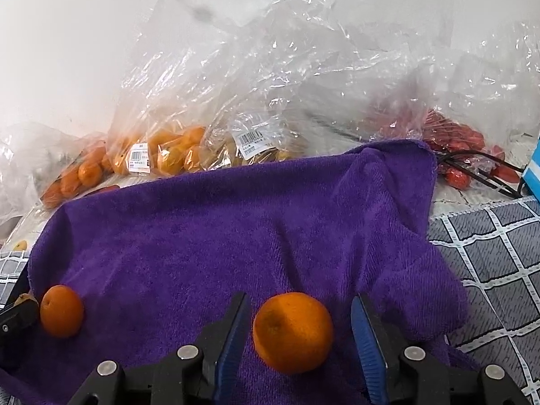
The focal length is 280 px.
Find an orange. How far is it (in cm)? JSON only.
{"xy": [291, 326], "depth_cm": 11.9}
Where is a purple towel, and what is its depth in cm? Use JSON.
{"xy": [156, 259], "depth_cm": 20.1}
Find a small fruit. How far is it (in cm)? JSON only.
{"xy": [88, 173], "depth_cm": 31.9}
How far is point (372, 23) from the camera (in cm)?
16.3
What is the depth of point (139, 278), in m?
0.188
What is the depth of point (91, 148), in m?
0.328
